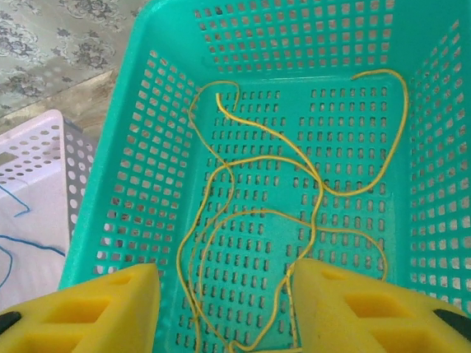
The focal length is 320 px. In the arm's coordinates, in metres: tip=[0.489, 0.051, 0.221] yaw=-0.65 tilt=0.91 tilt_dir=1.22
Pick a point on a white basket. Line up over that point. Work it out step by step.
White basket: at (46, 174)
Spot straight below the gripper: (312, 286)
Offset right in the picture ≈ -0.313 m
Offset up in the picture ≈ 0.141 m
Picture right, in the arm's axes = (cos(yaw), sin(yaw)) = (cos(-0.65), sin(-0.65)) = (0.796, -0.605)
Picture up, in the arm's axes = (-sin(yaw), cos(yaw)) = (0.605, 0.796)
Move = offset right * picture right + offset up * picture up = -0.313 * (0.796, -0.605) + 0.141 * (0.605, 0.796) = (-0.164, 0.302) m
New position = tip + move = (0.489, 0.051) + (-0.164, 0.302) = (0.325, 0.353) m
Length of the move = sqrt((-0.164)^2 + 0.302^2) = 0.344 m
Already lined up (within 0.02 m)? 0.344 >= 0.02, so no
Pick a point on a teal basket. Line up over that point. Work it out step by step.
Teal basket: at (288, 31)
Spot straight below the gripper: (312, 286)
Offset right in the picture ≈ 0.014 m (measured in the arm's xy plane; from this camera angle, the point appears left of the landing spot)
Offset up in the picture ≈ 0.208 m
Picture right, in the arm's axes = (cos(yaw), sin(yaw)) = (cos(-0.65), sin(-0.65)) = (0.796, -0.605)
Picture up, in the arm's axes = (-sin(yaw), cos(yaw)) = (0.605, 0.796)
Move = offset right * picture right + offset up * picture up = 0.014 * (0.796, -0.605) + 0.208 * (0.605, 0.796) = (0.137, 0.157) m
New position = tip + move = (0.489, 0.051) + (0.137, 0.157) = (0.626, 0.208) m
Length of the move = sqrt(0.137^2 + 0.157^2) = 0.208 m
Already lined up (within 0.02 m)? 0.208 >= 0.02, so no
